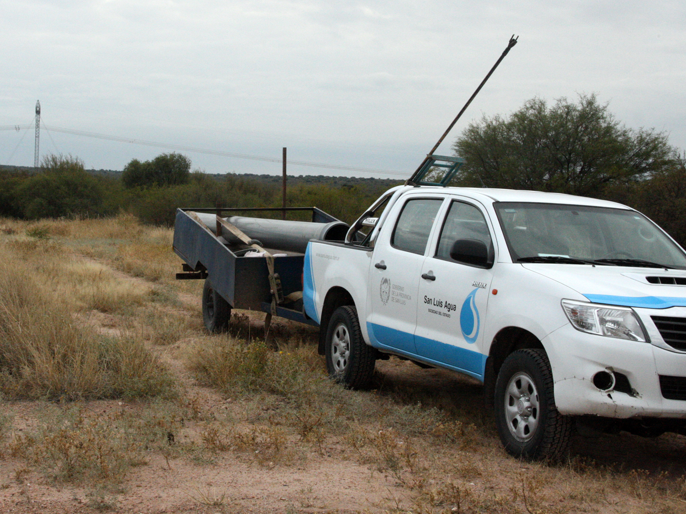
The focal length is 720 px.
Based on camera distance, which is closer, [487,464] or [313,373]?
[487,464]

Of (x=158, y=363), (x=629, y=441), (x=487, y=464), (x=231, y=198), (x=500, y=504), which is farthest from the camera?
(x=231, y=198)

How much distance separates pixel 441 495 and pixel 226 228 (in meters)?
6.93

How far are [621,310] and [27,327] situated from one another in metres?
5.61

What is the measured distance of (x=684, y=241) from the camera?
633 inches

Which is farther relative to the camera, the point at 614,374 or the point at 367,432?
the point at 367,432

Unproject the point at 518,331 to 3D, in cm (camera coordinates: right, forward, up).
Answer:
(122, 501, -52)

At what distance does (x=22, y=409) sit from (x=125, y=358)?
102 centimetres

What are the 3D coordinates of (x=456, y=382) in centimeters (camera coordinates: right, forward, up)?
(124, 786, -137)

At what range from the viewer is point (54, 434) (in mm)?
5014

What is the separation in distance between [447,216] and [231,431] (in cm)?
248

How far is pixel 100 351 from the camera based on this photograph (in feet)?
22.9

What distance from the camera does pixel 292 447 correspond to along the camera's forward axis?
513cm

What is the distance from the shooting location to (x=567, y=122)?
2176cm

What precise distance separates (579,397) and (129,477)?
110 inches

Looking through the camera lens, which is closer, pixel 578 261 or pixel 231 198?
pixel 578 261

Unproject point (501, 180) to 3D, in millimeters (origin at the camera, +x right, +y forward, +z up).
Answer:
(4809, 21970, 2328)

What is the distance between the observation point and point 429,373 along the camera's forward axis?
8.27m

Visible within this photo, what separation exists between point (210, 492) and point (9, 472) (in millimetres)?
1389

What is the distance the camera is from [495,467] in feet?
15.7

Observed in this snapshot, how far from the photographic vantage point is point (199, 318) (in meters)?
11.0

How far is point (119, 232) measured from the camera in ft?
87.2

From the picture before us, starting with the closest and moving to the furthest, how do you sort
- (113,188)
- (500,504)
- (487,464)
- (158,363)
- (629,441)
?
(500,504) → (487,464) → (629,441) → (158,363) → (113,188)
